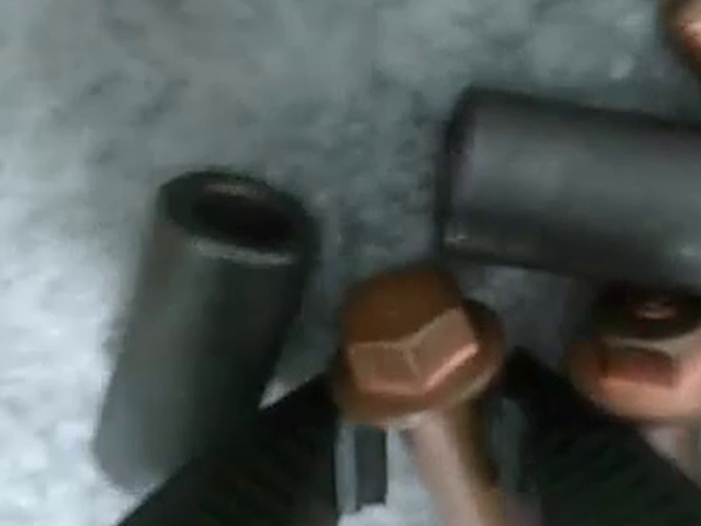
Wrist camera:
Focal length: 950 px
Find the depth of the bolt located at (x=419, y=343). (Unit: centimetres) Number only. 9.9
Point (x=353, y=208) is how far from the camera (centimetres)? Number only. 10.9
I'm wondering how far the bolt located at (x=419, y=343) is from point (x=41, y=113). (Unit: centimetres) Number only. 4.8
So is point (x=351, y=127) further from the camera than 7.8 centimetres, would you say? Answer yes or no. Yes.
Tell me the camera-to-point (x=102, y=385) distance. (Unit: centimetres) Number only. 12.3
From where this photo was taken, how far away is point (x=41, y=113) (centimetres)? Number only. 10.5
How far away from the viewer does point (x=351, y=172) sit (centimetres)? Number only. 10.7
